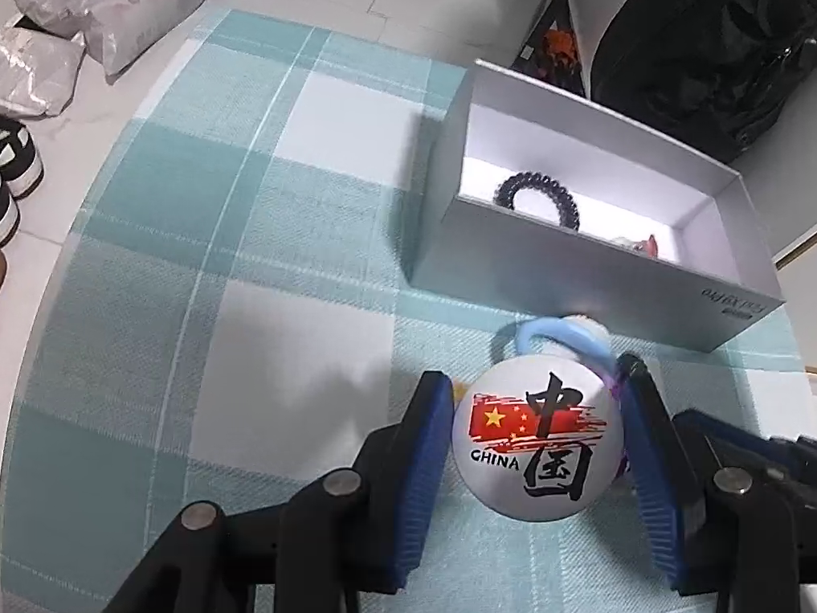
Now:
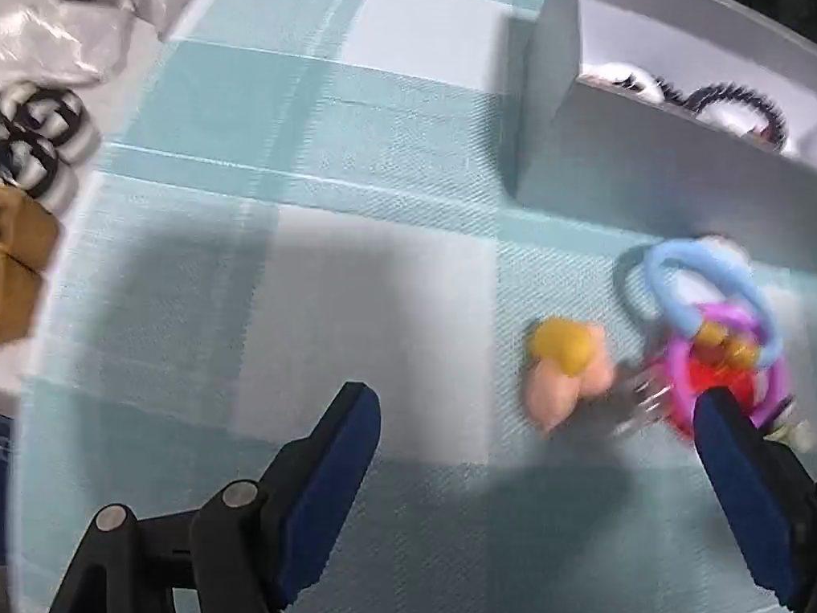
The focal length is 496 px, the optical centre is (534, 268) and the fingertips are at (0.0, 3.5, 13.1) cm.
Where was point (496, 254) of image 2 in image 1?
[394, 327]
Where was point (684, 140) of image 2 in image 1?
[548, 243]
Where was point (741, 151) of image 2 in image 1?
[597, 250]
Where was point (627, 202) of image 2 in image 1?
[504, 287]
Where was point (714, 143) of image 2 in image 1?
[575, 245]
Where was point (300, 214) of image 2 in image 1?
[240, 287]
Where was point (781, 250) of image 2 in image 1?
[641, 325]
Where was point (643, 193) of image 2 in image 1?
[517, 280]
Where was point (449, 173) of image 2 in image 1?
[359, 259]
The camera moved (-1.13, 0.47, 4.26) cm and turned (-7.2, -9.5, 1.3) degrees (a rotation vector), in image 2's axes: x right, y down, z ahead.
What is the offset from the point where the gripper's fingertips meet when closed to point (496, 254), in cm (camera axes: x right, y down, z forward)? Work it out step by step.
In image 1: (394, 327)
Lens distortion: too large to triangulate
Estimated depth ≈ 16.8 cm
Right of the camera = (x − centre x) × depth ÷ focal length = (496 − 534) × 16.8 ÷ 496 = -1.3 cm
Down from the camera = (y − centre y) × depth ÷ focal length = (254 − 268) × 16.8 ÷ 496 = -0.5 cm
From the fingertips = (right, down, depth) − fingertips = (-1.3, -0.5, 16.8) − (0.0, 3.5, 13.1) = (-1.3, -4.0, 3.7) cm
Would closing now pinch that exact spot? no
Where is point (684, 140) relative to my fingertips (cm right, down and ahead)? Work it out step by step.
In image 1: (548, 243)
Lens distortion: too large to triangulate
Estimated depth ≈ 14.4 cm
Right of the camera ≈ 4.6 cm
Down from the camera ≈ -3.9 cm
From the fingertips = (right, down, depth) − fingertips = (4.6, -3.9, 14.4) − (0.0, 3.5, 13.1) = (4.6, -7.4, 1.3) cm
Would closing now pinch that exact spot? no
